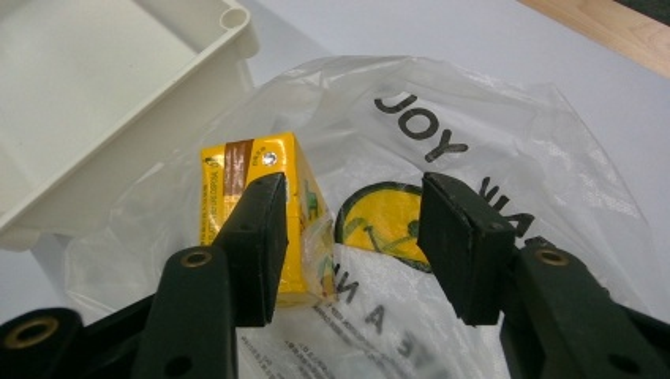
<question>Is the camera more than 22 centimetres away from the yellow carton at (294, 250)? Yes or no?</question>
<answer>No.</answer>
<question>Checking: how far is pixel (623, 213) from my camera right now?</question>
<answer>17.5 centimetres.</answer>
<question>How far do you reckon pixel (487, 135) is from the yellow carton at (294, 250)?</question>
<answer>17.4 centimetres.</answer>
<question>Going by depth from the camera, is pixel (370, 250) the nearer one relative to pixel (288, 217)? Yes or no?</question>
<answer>No.</answer>
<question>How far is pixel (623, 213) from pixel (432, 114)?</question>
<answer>12.5 centimetres.</answer>
